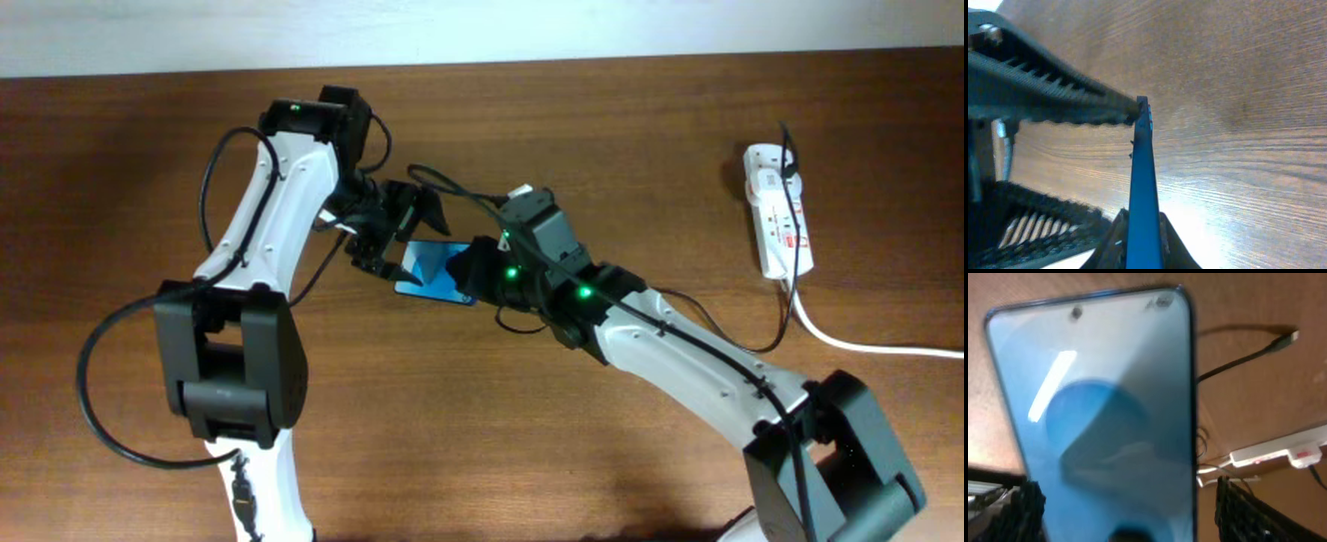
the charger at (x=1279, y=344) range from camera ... 22.5 centimeters.
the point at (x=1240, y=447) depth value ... 50.8 centimeters.
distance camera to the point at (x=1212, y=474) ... 69.4 centimeters.
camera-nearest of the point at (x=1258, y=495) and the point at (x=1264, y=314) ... The point at (x=1264, y=314).
